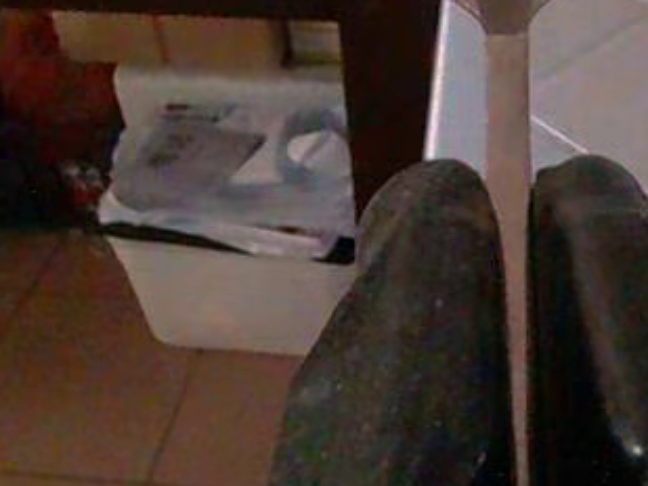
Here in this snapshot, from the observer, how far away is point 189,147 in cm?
106.7

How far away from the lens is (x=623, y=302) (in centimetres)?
6.6

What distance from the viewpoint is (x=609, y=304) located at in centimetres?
6.6

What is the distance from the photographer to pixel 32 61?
3.934 feet

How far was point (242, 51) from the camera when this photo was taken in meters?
1.108

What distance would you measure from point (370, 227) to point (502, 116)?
0.108 feet

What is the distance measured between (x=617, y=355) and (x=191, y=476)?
102.3 centimetres

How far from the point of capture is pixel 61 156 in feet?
4.233

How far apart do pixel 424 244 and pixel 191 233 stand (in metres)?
0.930

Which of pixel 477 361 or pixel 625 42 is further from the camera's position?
pixel 625 42

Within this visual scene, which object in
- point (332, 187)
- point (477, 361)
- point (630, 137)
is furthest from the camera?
point (332, 187)

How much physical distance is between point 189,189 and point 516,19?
3.004 feet

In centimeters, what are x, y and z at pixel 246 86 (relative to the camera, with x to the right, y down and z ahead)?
(-9.8, -20.2, 109.5)

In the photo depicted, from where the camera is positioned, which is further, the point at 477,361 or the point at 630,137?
the point at 630,137

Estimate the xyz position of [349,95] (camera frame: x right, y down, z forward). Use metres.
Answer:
(0.018, -0.105, 0.597)

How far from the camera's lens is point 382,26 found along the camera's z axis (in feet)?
1.798

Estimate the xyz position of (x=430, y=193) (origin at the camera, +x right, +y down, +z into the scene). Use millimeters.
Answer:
(11, -5, 84)

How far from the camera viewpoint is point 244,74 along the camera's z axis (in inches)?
43.58

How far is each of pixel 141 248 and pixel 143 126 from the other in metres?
0.173

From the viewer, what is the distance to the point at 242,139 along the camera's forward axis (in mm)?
1066

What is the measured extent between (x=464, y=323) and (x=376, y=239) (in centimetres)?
1.6

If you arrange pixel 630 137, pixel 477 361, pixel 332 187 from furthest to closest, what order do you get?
pixel 332 187, pixel 630 137, pixel 477 361
